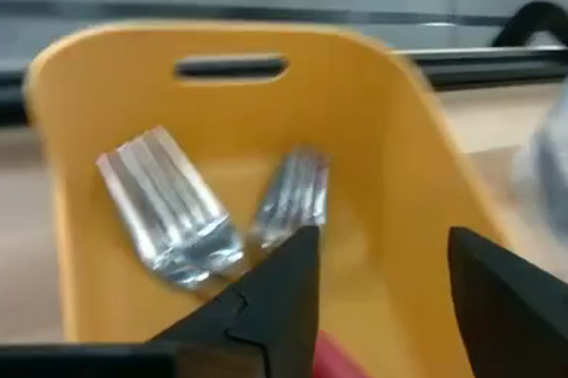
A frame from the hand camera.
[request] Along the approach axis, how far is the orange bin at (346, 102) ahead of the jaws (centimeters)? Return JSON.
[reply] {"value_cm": 11.8}
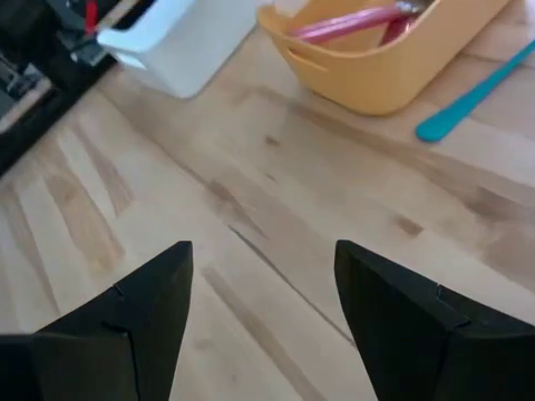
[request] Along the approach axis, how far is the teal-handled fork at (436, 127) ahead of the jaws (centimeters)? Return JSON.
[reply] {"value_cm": 16.9}
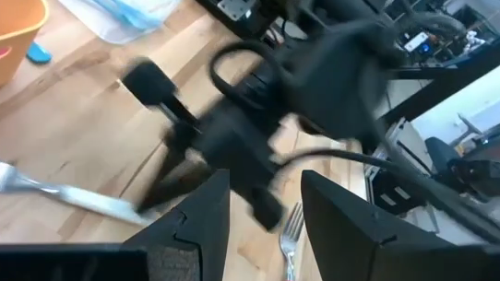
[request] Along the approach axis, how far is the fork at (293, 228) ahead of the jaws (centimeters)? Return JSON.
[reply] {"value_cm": 22.3}
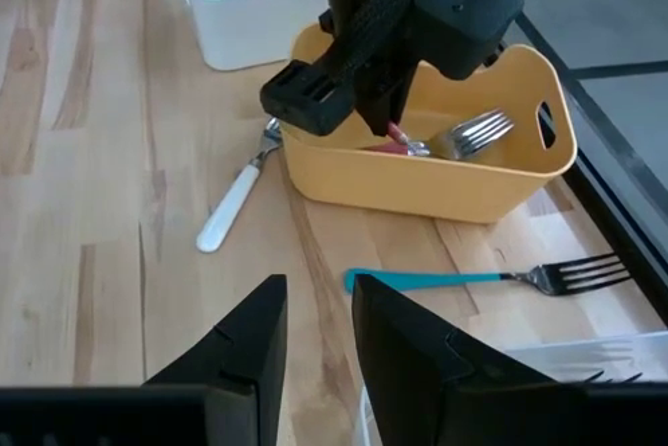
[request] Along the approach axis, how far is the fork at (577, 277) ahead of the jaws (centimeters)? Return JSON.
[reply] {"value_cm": 18.9}
